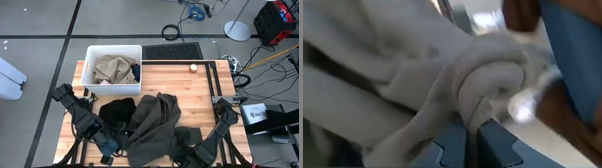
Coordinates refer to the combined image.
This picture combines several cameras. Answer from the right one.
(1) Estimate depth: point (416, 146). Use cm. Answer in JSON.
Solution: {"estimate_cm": 12.0}
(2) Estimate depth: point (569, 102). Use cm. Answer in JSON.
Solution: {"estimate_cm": 81.0}
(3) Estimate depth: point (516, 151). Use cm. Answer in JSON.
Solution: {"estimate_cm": 6.8}
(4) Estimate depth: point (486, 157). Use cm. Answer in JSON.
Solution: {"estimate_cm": 7.3}
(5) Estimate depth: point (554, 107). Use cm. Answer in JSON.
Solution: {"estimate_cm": 85.6}
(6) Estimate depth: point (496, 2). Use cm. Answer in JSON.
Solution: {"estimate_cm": 133.1}
